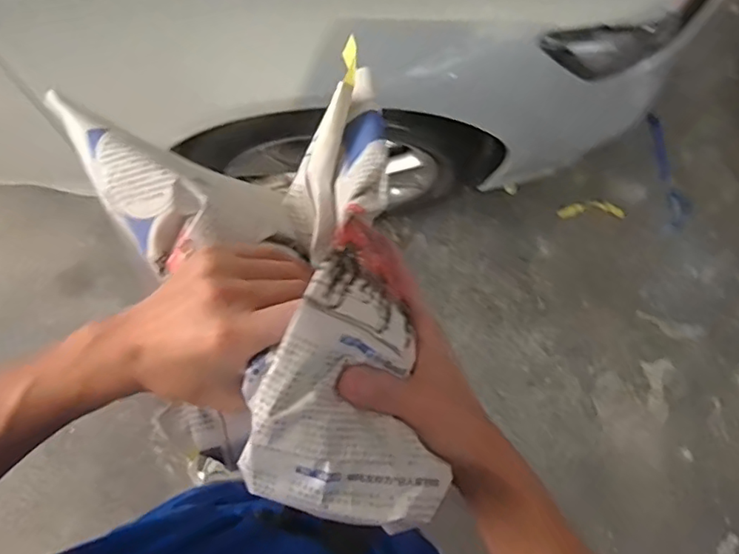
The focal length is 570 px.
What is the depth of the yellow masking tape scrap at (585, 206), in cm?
158.9
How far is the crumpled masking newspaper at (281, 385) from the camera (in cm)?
33.1
